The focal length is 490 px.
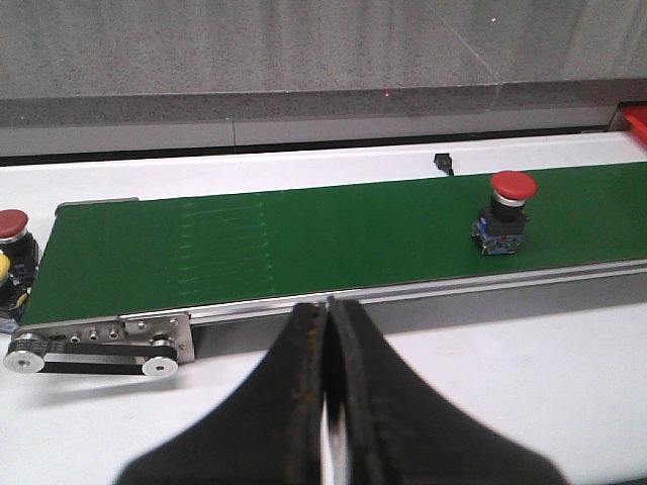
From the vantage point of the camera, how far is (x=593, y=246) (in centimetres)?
47.2

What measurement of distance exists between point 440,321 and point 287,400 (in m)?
0.437

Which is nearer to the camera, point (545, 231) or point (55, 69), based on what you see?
point (545, 231)

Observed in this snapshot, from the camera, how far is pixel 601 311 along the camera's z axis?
50.2cm

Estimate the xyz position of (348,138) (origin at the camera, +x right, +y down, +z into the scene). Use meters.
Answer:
(0.035, -0.118, 0.719)

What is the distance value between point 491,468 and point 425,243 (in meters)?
0.421

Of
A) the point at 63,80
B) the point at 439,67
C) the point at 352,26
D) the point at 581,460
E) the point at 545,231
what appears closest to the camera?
the point at 581,460

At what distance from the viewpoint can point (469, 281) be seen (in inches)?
17.45

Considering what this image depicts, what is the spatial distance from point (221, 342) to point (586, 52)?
2.290 ft

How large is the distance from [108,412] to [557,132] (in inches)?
28.15

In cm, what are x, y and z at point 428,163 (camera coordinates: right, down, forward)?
(14.7, -8.0, 70.1)

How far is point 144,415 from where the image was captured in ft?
1.331

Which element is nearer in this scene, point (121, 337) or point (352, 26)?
point (121, 337)

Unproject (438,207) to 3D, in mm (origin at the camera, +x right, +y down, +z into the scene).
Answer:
(117, -13, 511)

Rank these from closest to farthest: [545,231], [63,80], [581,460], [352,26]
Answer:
[581,460]
[545,231]
[63,80]
[352,26]

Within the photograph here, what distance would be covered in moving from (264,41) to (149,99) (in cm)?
21.4

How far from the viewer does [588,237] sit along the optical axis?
1.573 feet

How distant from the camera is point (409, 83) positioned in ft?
2.190

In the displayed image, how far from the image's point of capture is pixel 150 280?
425 mm

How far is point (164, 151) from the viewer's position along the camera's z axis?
0.685 meters

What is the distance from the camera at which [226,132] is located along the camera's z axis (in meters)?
0.678

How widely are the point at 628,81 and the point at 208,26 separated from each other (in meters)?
0.609

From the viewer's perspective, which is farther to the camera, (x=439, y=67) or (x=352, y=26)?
(x=352, y=26)
